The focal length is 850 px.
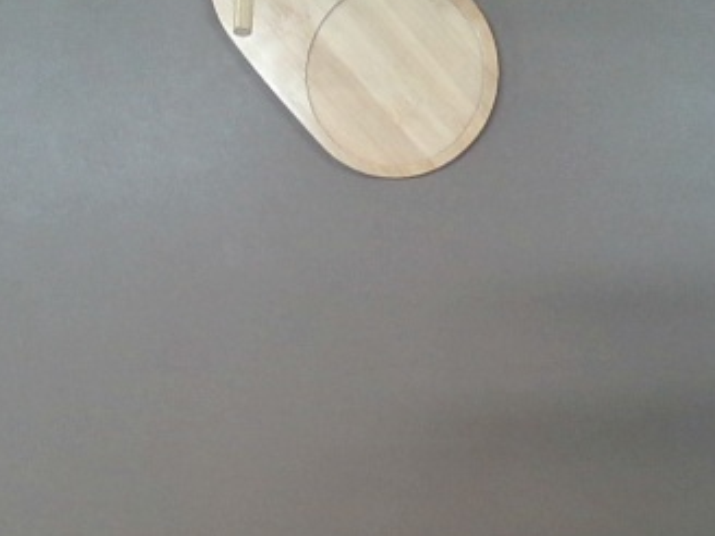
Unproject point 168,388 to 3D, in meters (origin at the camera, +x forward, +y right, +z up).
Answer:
(0.608, -0.138, -0.088)

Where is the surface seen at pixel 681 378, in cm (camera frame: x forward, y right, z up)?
(60.9, 23.4, -8.0)

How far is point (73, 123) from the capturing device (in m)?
0.593

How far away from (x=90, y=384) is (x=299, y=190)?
0.207m

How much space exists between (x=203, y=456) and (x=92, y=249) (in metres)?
0.170

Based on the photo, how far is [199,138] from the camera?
1.951ft

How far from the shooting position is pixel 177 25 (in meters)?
0.589

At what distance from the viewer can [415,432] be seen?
611mm

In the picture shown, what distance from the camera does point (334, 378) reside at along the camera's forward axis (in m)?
0.608

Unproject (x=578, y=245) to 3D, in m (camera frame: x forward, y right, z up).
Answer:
(0.602, 0.155, 0.015)

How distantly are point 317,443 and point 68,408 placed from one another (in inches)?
7.26

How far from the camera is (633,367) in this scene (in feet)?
1.995

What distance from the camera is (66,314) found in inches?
23.75

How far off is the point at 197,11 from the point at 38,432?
32.0cm

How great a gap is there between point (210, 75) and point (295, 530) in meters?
0.333

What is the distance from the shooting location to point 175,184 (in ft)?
1.958

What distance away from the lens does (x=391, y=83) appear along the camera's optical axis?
585 mm

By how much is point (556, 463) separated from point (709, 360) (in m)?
0.131
